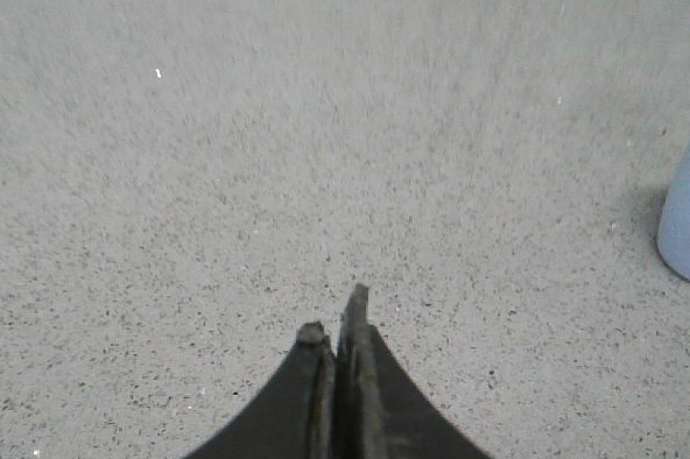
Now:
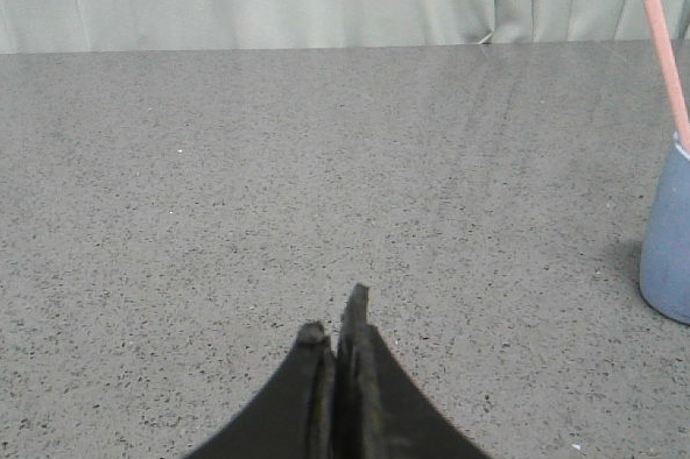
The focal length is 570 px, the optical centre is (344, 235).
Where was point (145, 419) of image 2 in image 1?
[133, 399]
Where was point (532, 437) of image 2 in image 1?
[537, 417]
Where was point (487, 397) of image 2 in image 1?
[492, 372]
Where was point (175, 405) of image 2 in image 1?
[165, 383]
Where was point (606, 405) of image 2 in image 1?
[615, 381]
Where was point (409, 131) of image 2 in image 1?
[413, 48]
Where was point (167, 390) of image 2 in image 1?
[155, 366]
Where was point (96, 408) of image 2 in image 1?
[81, 386]
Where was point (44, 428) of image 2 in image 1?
[28, 409]
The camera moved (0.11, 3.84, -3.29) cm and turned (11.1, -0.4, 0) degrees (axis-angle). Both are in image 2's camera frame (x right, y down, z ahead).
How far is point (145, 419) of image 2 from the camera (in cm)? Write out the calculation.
Same point in image 1: (133, 399)
Lens distortion: small
With the camera's turn undone = (133, 399) rotated by (-11.1, 0.4, 0) degrees = (121, 527)
Parallax in y = 527 - 419 = 108 px
Pixels from centre = 527 - 235 = 292 px
Depth = (focal length * move down - pixels from centre * move ahead) / parallax = (570 * 3.84 - 292 * (-3.29)) / 108 = (2188.8 - (-960.68)) / 108 = 3149.48 / 108 = 29.2 cm
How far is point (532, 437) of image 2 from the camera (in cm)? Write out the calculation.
Same point in image 1: (537, 417)
Lens distortion: small
With the camera's turn undone = (537, 417) rotated by (-11.1, 0.4, 0) degrees = (559, 549)
Parallax in y = 549 - 437 = 112 px
Pixels from centre = 549 - 235 = 314 px
Depth = (focal length * move down - pixels from centre * move ahead) / parallax = (570 * 3.84 - 314 * (-3.29)) / 112 = (2188.8 - (-1033.06)) / 112 = 3221.86 / 112 = 28.8 cm
